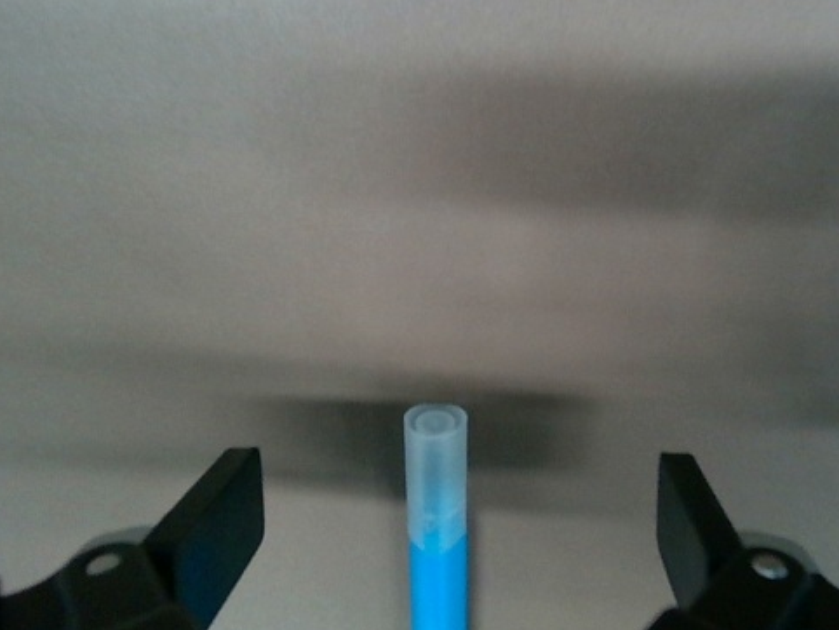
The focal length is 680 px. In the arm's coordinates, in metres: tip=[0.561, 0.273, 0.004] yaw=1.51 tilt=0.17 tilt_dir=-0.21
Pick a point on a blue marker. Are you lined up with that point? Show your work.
Blue marker: at (436, 543)
Where the gripper would land: (469, 456)
Gap right in the picture ≈ -0.009 m
Gap up in the picture ≈ -0.024 m
Picture right, in the arm's axes = (cos(yaw), sin(yaw)) = (cos(1.51), sin(1.51)) = (0.061, 0.998)
Picture up, in the arm's axes = (-sin(yaw), cos(yaw)) = (-0.998, 0.061)
Move = gap right × picture right + gap up × picture up = -0.009 × (0.061, 0.998) + (-0.024) × (-0.998, 0.061) = (0.023, -0.010) m
Goal = tip + move = (0.561, 0.273) + (0.023, -0.010) = (0.584, 0.263) m
Distance to move = √(0.023² + (-0.010)²) = 0.025 m
Lined up (within 0.02 m)? 0.025 ≥ 0.02, so no
